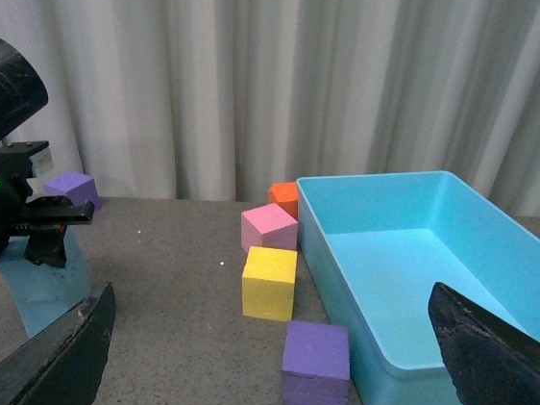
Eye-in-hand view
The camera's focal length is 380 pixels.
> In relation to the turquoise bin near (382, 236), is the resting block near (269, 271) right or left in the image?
Left
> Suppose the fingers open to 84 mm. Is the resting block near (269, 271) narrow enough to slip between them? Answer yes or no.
Yes
